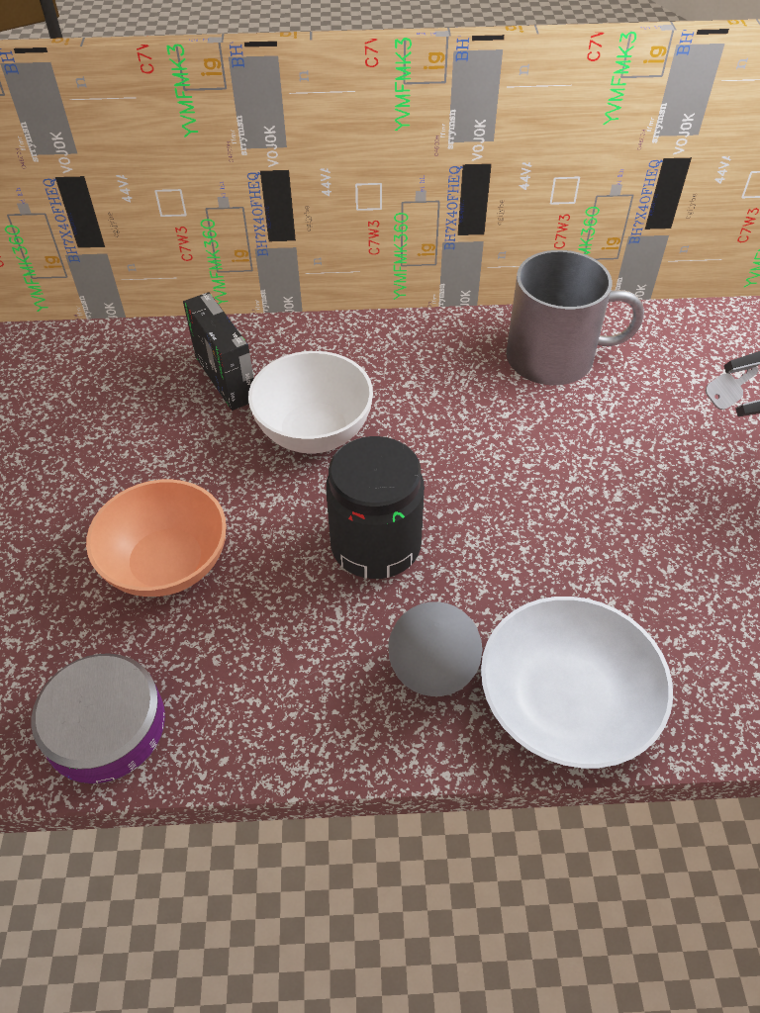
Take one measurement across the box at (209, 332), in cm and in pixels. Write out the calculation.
Actual size ~ 10.0 cm
Edge pixels: (188, 300), (248, 391)
Apparent size = sqrt((248 - 188)**2 + (391 - 300)**2) = 109 px
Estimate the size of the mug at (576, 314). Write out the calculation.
Actual size ~ 11.9 cm
Edge pixels: (567, 383), (585, 255)
Apparent size = sqrt((585 - 567)**2 + (383 - 255)**2) = 129 px
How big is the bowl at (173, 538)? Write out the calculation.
Actual size ~ 10.6 cm
Edge pixels: (87, 538), (225, 538)
Apparent size = 225 - 87 = 138 px
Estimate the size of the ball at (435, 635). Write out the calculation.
Actual size ~ 6.4 cm
Edge pixels: (435, 601), (435, 695)
Apparent size = 695 - 601 = 94 px
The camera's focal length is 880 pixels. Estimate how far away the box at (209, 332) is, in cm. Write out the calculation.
Distance = focal length * actual size / apparent size = 880 * 10.0 / 109 = 80.7 cm
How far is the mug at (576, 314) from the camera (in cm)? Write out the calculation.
Distance = focal length * actual size / apparent size = 880 * 11.9 / 129 = 81.2 cm
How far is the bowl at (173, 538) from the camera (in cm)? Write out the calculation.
Distance = focal length * actual size / apparent size = 880 * 10.6 / 138 = 67.6 cm
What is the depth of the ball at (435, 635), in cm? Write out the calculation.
Distance = focal length * actual size / apparent size = 880 * 6.4 / 94 = 59.9 cm
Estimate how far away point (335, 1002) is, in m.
1.303
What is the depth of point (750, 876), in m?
1.408
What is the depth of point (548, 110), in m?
0.988
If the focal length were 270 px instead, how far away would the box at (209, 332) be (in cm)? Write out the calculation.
Distance = focal length * actual size / apparent size = 270 * 10.0 / 109 = 24.8 cm
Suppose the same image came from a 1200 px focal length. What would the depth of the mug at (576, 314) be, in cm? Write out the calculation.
Distance = focal length * actual size / apparent size = 1200 * 11.9 / 129 = 110.7 cm
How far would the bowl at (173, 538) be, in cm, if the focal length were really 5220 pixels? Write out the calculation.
Distance = focal length * actual size / apparent size = 5220 * 10.6 / 138 = 401.0 cm
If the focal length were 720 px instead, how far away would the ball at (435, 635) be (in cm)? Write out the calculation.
Distance = focal length * actual size / apparent size = 720 * 6.4 / 94 = 49.0 cm
